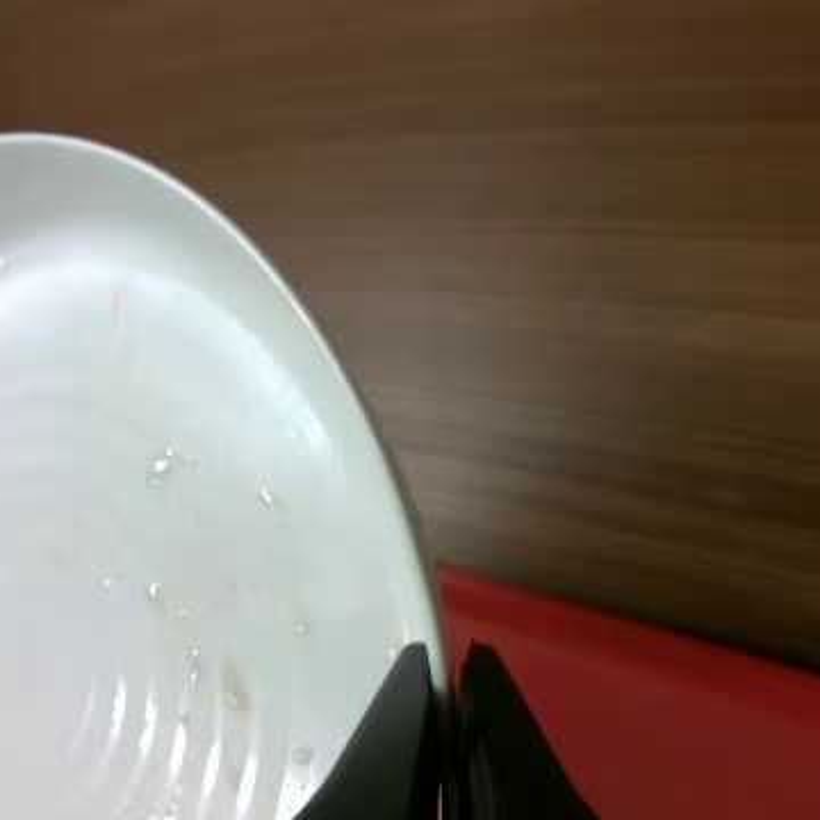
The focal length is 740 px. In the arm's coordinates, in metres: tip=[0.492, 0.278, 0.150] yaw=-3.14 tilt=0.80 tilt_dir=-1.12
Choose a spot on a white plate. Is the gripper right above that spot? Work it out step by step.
White plate: at (78, 581)
Spot straight below the gripper: (648, 644)
Gap right in the image ≈ -0.083 m
Gap up in the image ≈ 0.013 m
Image right, in the arm's axes = (cos(yaw), sin(yaw)) = (cos(-3.14), sin(-3.14)) = (-1.000, -0.002)
Image up, in the arm's axes = (-sin(yaw), cos(yaw)) = (0.002, -1.000)
Move = gap right * image right + gap up * image up = -0.083 * (-1.000, -0.002) + 0.013 * (0.002, -1.000) = (0.083, -0.013) m
New position = tip + move = (0.492, 0.278) + (0.083, -0.013) = (0.575, 0.265) m
Distance to move = sqrt(0.083^2 + (-0.013)^2) = 0.084 m
Lined up (within 0.02 m)? 0.084 >= 0.02, so no
